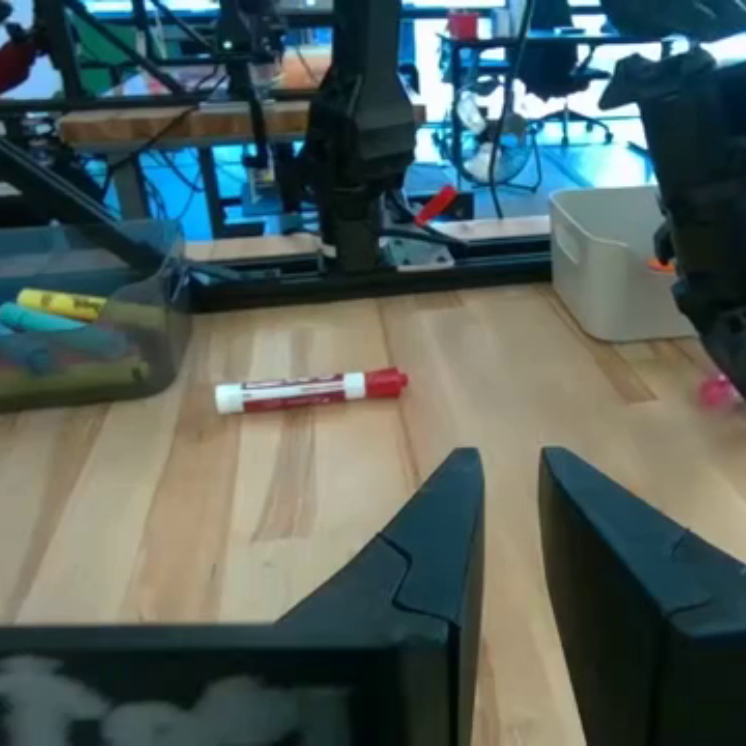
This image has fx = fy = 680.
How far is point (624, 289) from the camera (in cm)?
48.0
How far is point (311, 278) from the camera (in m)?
0.572
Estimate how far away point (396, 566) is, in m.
0.067
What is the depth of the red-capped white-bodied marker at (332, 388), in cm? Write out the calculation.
Real span ≈ 12.1 cm
Opposite edges: (216, 400), (407, 381)
Span in pixels = √((407 - 216)² + (400 - 381)²) = 192 px
Depth = focal length · real span / span in pixels = 680 · 12.1 / 192 = 42.9 cm
